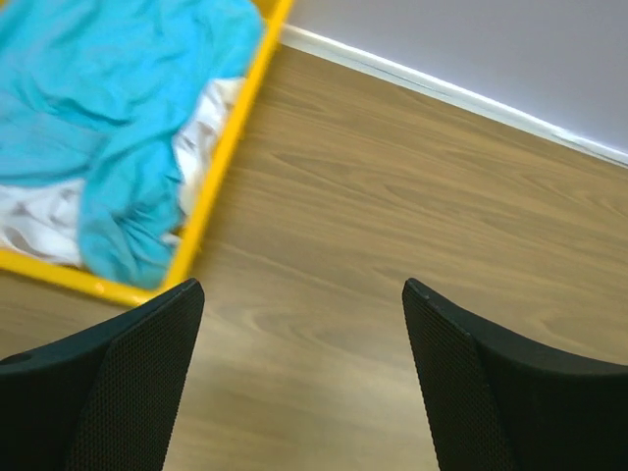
**Question:** Need depth of the spot at pixel (399, 173) from the camera. Measure in inches. Leave out the unit.
**Answer:** 17

**Question:** What is the depth value of the spot at pixel (507, 350)? Measure in inches. Leave out the unit.
**Answer:** 3

**Question:** Distance to the spot at pixel (503, 110) exceeds distance to the spot at pixel (386, 445) by how much? Measure in inches. Leave out the unit.
**Answer:** 6

